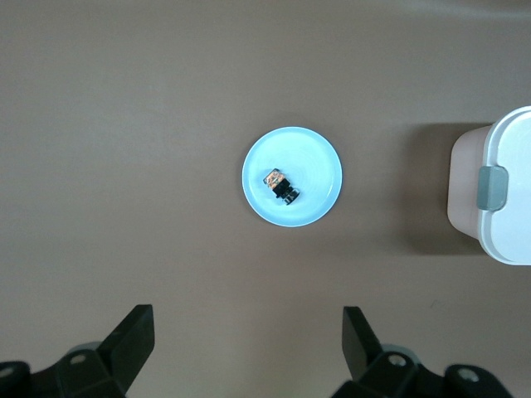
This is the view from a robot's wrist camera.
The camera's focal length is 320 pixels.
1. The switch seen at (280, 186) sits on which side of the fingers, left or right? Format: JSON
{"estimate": "right"}
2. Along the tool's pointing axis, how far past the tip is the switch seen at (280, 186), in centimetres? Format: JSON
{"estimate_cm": 42.8}
